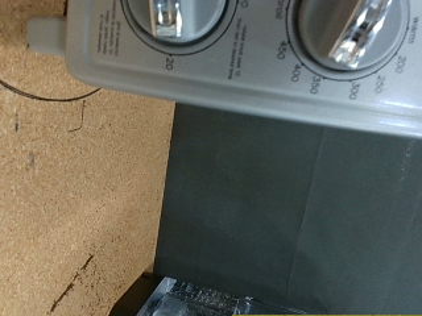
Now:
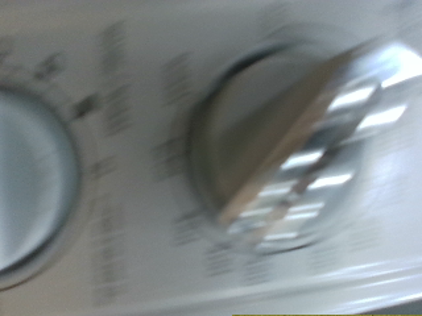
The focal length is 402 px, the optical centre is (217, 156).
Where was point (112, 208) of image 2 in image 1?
[241, 26]
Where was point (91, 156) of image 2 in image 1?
out of view
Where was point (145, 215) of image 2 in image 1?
[258, 36]
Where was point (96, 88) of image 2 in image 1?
out of view
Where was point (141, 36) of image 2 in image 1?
out of view
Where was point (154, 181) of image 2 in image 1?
[269, 17]
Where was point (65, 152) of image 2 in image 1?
out of view
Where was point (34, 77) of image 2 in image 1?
out of view
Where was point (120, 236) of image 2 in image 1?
[241, 44]
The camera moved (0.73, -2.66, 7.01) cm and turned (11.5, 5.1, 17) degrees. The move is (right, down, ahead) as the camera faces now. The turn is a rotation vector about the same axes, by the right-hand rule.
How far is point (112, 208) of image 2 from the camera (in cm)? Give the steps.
In image 1: (241, 26)
Lens distortion: small
Corrected for the turn = (241, 26) rotated by (-11.5, -5.1, -17) degrees = (179, 113)
Parallax in y = 113 − 208 = -95 px
Pixels from centre = 113 − 156 = -43 px
Depth = (focal length × move down − pixels from centre × move ahead) ÷ parallax = (402 × (-2.66) − (-43) × 7.01) ÷ (-95) = (-1069.32 − (-301.43)) ÷ (-95) = -767.89 ÷ (-95) = 8.1 cm
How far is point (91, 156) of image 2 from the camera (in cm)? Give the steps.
In image 1: out of view, so can't triangulate
Depth by eye ≈ 8.2 cm
